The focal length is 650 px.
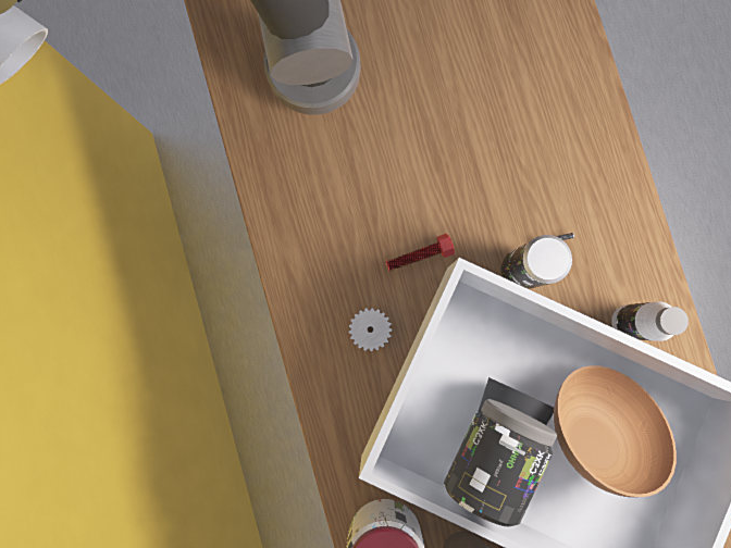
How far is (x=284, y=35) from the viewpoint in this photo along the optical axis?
67.3cm

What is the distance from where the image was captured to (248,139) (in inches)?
33.40

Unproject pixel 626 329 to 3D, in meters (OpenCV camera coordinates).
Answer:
(0.315, 0.068, 0.779)

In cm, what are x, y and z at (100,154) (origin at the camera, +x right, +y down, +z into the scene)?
(-44.6, -20.1, 110.7)

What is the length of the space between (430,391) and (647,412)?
0.856 feet

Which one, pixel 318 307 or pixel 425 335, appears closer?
pixel 425 335

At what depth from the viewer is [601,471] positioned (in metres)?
0.740

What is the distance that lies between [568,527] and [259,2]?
0.692 meters

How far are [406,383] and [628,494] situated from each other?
26.1 cm

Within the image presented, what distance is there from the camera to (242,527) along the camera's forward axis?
129.6 cm

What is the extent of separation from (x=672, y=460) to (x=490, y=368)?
0.752ft

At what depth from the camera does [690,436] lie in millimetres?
804

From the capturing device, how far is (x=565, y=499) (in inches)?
31.53

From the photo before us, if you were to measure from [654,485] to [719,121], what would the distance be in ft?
3.498

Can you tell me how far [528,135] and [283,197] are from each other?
328 millimetres

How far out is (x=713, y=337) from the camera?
4.668 ft

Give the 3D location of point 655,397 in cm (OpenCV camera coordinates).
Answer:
(36.4, 15.5, 80.9)

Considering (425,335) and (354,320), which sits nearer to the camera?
(425,335)

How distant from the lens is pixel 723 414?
76.9 cm

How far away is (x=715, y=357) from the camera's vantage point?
4.656 feet
